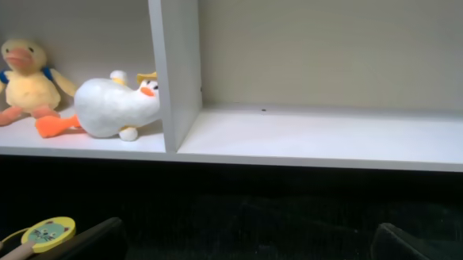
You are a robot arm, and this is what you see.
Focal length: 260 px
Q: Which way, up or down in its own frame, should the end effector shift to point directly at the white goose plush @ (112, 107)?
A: down
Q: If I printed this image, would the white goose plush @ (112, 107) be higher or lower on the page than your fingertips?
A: higher
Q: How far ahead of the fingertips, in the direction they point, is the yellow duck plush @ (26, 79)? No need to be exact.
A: 0.30 metres
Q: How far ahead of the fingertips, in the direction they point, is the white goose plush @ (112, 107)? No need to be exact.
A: 0.23 metres
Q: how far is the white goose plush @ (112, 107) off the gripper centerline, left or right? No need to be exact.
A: left 0.17 metres
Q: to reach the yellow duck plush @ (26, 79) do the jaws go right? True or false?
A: false
